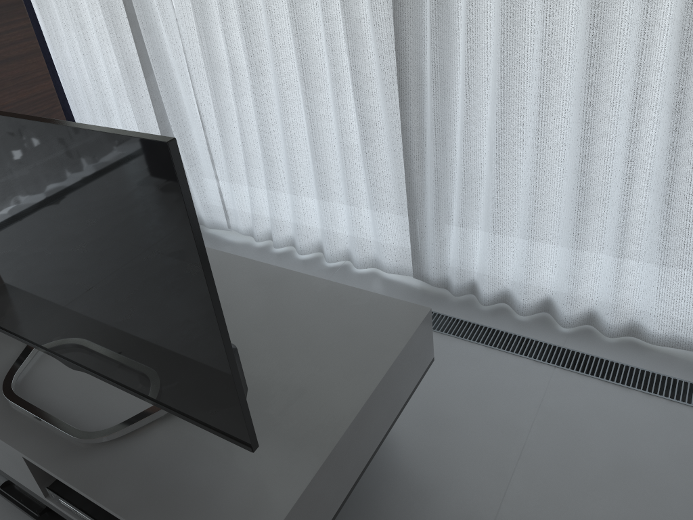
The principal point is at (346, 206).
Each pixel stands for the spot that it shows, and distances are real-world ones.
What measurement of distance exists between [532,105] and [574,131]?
16 cm

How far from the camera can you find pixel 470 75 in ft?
6.64

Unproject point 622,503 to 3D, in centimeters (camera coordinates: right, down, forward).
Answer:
(77, 83, 167)

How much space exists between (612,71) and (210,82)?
1.66 metres

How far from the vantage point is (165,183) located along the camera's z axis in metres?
0.96

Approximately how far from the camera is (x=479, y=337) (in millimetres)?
2320

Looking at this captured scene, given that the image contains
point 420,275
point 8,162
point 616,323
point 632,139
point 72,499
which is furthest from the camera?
point 420,275

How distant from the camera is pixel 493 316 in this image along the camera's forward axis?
94.8 inches

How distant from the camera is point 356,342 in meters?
1.62

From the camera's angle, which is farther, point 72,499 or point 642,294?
point 642,294

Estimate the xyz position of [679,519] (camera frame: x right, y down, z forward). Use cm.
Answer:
(90, 84, 161)

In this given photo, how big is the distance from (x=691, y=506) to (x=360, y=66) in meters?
1.73

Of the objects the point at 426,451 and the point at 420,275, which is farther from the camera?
the point at 420,275

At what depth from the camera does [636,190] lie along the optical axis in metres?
1.93

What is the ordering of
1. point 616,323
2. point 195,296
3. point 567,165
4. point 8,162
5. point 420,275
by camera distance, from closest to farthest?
point 195,296, point 8,162, point 567,165, point 616,323, point 420,275

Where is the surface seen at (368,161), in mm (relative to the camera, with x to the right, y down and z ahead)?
(89, -183, 2430)

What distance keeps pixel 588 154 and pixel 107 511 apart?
65.0 inches

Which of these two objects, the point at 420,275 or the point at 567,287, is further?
the point at 420,275

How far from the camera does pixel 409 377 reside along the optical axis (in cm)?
166

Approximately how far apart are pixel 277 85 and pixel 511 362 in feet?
4.73

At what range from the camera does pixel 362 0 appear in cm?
217

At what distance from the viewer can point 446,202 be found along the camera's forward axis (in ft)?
7.67

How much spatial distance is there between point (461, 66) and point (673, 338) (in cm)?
121
